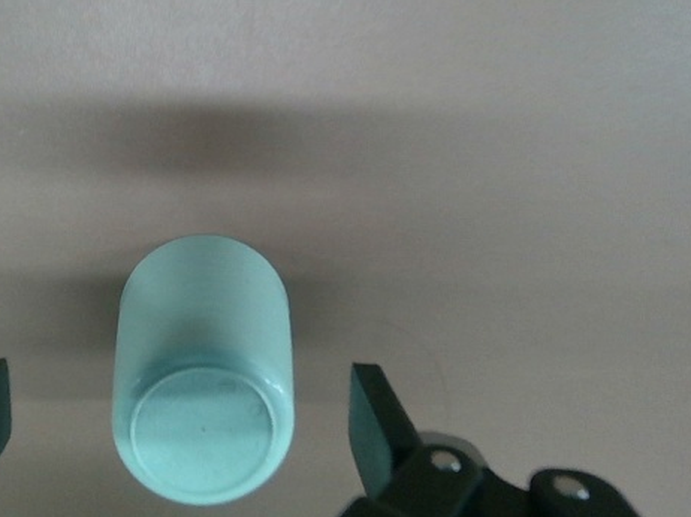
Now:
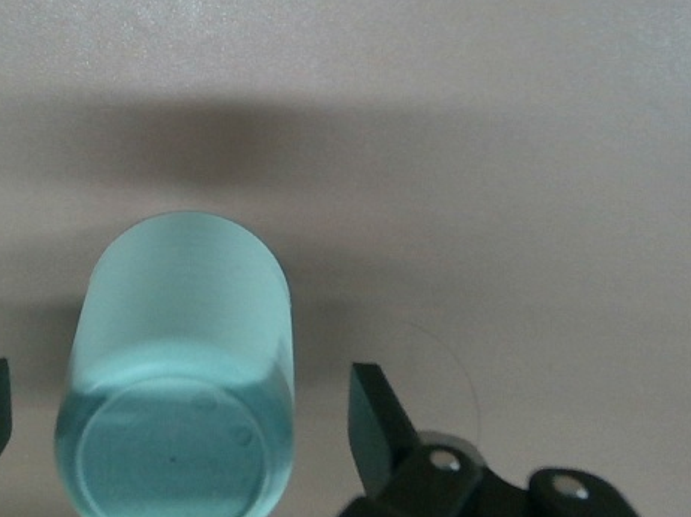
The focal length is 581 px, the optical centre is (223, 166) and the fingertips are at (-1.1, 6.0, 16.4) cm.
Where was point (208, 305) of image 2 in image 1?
[226, 313]
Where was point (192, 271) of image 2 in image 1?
[211, 285]
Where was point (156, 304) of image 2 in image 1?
[185, 312]
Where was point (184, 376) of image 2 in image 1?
[211, 368]
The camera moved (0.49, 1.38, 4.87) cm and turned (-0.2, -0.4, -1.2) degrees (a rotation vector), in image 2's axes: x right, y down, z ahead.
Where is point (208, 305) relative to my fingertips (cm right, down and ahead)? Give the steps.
In image 1: (226, 313)
Lens distortion: small
Without the rotation = (226, 313) rotated by (0.2, 0.4, 1.2) degrees = (227, 311)
Parallax in x = 227 - 208 = 19 px
Pixels from centre = 227 - 223 = 4 px
Depth = (focal length * move right - pixels from centre * move ahead) / parallax = (581 * 0.49 - 4 * 4.87) / 19 = (284.69 - 19.48) / 19 = 265.21 / 19 = 14.0 cm
Right of the camera = (x - centre x) * depth / focal length = (208 - 223) * 14.0 / 581 = -0.4 cm
Down from the camera = (y - centre y) * depth / focal length = (305 - 166) * 14.0 / 581 = 3.3 cm
From the fingertips = (right, down, depth) - fingertips = (-0.4, 3.3, 14.0) - (-1.1, 6.0, 16.4) = (0.7, -2.7, -2.4) cm
Between the fingers? no
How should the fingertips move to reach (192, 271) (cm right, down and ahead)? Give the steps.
In image 1: (211, 285)
Lens distortion: small
Without the rotation = (211, 285) rotated by (0.2, 0.4, 1.2) degrees = (213, 283)
Parallax in x = 213 - 192 = 21 px
Pixels from centre = 213 - 223 = -10 px
Depth = (focal length * move right - pixels from centre * move ahead) / parallax = (581 * 0.49 - (-10) * 4.87) / 21 = (284.69 - (-48.7)) / 21 = 333.39 / 21 = 15.9 cm
Right of the camera = (x - centre x) * depth / focal length = (192 - 223) * 15.9 / 581 = -0.8 cm
Down from the camera = (y - centre y) * depth / focal length = (271 - 166) * 15.9 / 581 = 2.9 cm
From the fingertips = (right, down, depth) - fingertips = (-0.8, 2.9, 15.9) - (-1.1, 6.0, 16.4) = (0.3, -3.1, -0.5) cm
Between the fingers? no
